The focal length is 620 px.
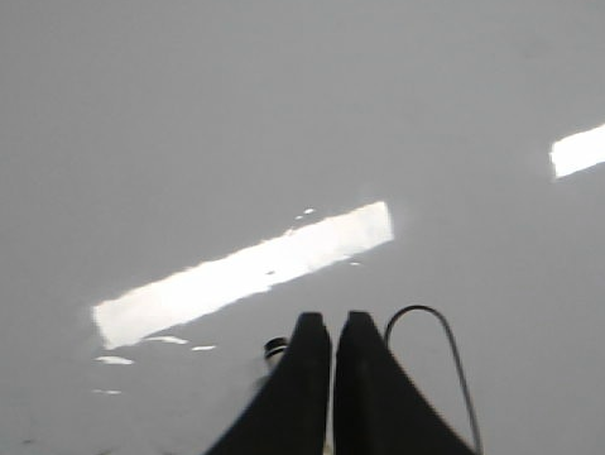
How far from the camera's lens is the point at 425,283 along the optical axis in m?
0.39

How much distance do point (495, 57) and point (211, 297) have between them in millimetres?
334

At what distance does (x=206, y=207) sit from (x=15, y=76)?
0.538ft

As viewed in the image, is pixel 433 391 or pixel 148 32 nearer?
pixel 433 391

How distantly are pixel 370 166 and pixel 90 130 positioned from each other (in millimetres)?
189

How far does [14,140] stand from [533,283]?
34.4 centimetres

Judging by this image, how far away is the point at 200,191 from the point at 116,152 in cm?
6.0

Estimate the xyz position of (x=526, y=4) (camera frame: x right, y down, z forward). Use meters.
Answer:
(0.218, -0.217, 0.582)

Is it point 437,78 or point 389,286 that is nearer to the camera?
point 389,286

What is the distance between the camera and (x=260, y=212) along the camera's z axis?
39.8 centimetres

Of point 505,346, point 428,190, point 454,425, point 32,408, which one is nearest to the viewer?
point 32,408

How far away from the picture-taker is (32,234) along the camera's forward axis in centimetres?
36.6

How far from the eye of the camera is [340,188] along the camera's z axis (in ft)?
1.38

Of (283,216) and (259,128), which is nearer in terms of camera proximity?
(283,216)

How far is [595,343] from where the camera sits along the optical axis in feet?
1.27

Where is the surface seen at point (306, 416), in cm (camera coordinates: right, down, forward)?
(0.1, 2.4, 8.1)

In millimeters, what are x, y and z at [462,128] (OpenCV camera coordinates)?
(125, -77, 472)

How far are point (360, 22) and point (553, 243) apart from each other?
24.4 centimetres

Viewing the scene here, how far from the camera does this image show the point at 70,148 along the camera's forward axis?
40.1 cm

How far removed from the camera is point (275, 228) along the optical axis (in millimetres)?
394

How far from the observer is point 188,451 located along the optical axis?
318mm

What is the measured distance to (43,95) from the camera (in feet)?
1.38

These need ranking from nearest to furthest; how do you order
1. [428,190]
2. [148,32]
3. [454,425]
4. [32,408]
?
[32,408] < [454,425] < [428,190] < [148,32]
